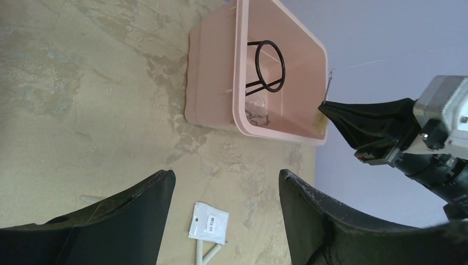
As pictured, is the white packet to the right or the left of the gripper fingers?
left
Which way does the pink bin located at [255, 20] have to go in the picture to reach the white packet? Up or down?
down
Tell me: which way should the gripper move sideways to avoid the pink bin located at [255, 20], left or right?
left
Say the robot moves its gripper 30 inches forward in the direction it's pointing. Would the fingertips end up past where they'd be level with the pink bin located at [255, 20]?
yes
